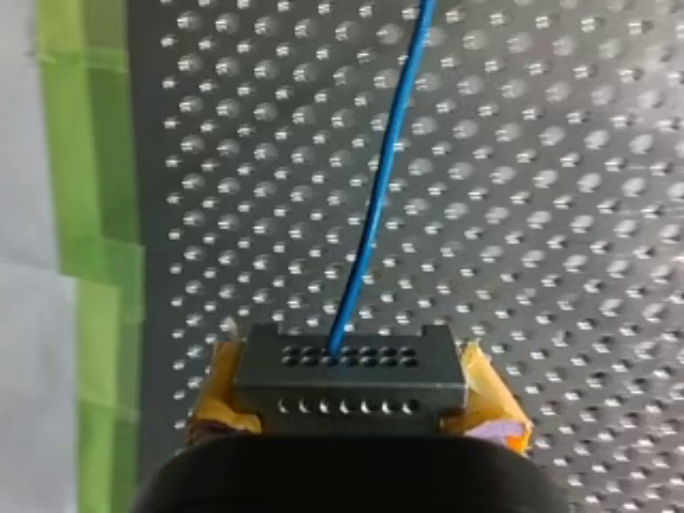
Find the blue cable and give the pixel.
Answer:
(383, 182)

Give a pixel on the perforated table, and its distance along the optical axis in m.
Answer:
(580, 214), 0.312 m

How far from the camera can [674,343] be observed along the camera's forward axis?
0.320m

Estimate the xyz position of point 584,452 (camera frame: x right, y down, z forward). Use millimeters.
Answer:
(131, 106, 347)

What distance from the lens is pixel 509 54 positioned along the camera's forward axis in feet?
0.980

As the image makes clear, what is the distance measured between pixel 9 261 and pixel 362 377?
1.103 ft

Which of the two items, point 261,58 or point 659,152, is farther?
point 261,58

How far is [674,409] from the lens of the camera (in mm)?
329

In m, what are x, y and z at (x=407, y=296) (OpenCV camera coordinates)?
(0.035, 0.021, 0.340)

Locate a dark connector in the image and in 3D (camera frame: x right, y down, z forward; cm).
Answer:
[347, 372], at (0.1, 2.1, 11.5)

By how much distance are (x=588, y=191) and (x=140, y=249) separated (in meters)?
0.239

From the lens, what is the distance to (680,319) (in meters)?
0.317

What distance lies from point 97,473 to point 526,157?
0.327m

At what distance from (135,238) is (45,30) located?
4.54 inches

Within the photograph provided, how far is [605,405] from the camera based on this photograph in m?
0.336

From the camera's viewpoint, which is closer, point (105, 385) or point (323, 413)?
point (323, 413)

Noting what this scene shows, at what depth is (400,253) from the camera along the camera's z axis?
1.096 ft

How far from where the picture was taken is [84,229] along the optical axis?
36.6 centimetres

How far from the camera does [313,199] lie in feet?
1.100
